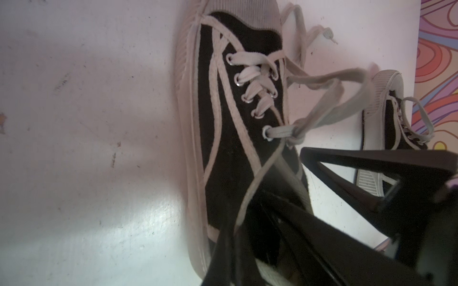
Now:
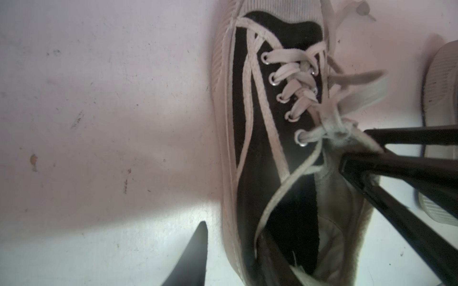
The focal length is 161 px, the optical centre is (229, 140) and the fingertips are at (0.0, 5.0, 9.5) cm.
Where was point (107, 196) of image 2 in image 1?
[92, 169]
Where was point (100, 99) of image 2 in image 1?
[91, 64]
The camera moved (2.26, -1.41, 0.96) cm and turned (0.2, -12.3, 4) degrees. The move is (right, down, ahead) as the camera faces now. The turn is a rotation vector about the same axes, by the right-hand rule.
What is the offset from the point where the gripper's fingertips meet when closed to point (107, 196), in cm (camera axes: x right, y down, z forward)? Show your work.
In image 1: (92, 169)
Lens distortion: small
Without the rotation = (92, 169) rotated by (-0.2, 12.3, -4) degrees = (145, 173)
Shift in x = 145 - 107 = 38 px
Pixels from centre = 145 - 229 = -84 px
Depth = (focal length * move right - pixels from centre * move ahead) / shift = (161 * 2.26 - (-84) * 0.96) / 38 = (363.86 - (-80.64)) / 38 = 444.5 / 38 = 11.7 cm
Right of the camera: about -8.9 cm
Down from the camera: about 3.8 cm
Offset = (right, down, depth) - fingertips = (-8.9, 3.8, 11.7) - (0.0, 5.0, 9.5) = (-8.9, -1.2, 2.2) cm
Between the fingers? no
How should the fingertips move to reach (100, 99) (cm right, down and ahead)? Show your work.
In image 1: (91, 64)
Lens distortion: small
Without the rotation = (91, 64) rotated by (-0.2, 12.3, -4) degrees = (138, 83)
Shift in x = 138 - 100 = 38 px
Pixels from centre = 138 - 229 = -91 px
Depth = (focal length * move right - pixels from centre * move ahead) / shift = (161 * 2.26 - (-91) * 0.96) / 38 = (363.86 - (-87.36)) / 38 = 451.22 / 38 = 11.9 cm
Right of the camera = (x - centre x) * depth / focal length = (100 - 229) * 11.9 / 161 = -9.5 cm
Down from the camera = (y - centre y) * depth / focal length = (99 - 140) * 11.9 / 161 = -3.0 cm
Offset = (right, down, depth) - fingertips = (-9.5, -3.0, 11.9) - (0.0, 5.0, 9.5) = (-9.5, -8.0, 2.4) cm
Between the fingers? no
